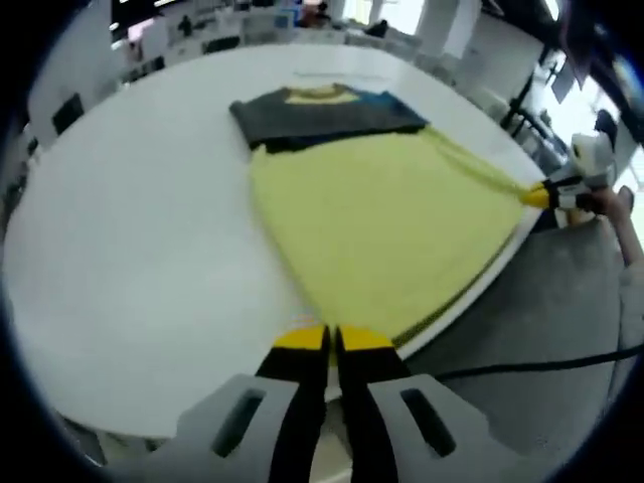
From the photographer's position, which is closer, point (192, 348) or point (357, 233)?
point (192, 348)

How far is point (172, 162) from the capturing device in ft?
0.72

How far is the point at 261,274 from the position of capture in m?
0.17

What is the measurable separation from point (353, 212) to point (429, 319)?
0.12 m

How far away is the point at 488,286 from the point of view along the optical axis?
0.657 feet

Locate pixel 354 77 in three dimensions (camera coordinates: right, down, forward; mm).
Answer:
(68, -433, 469)

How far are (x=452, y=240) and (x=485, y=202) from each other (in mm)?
111

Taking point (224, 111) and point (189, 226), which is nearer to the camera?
point (189, 226)

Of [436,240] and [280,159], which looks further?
[280,159]

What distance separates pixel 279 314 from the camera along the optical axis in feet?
0.51

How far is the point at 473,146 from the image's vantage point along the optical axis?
1.242 feet

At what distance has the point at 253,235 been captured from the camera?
187 mm

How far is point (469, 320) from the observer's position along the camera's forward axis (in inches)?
6.97

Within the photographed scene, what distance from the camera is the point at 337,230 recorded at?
192 mm

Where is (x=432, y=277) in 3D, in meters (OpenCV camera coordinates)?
(0.092, 0.037, 0.175)

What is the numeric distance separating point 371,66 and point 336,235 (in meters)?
0.75

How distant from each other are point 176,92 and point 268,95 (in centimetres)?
29.5
